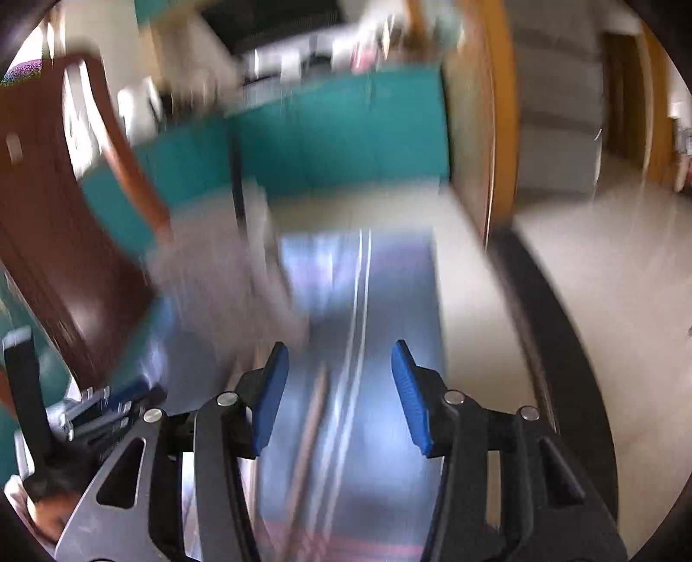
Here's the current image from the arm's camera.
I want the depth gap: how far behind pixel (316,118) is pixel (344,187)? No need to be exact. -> About 0.3 m.
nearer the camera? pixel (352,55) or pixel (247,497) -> Pixel (247,497).
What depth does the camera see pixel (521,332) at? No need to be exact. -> About 0.7 m.
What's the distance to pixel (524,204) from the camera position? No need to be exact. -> About 1.2 m.
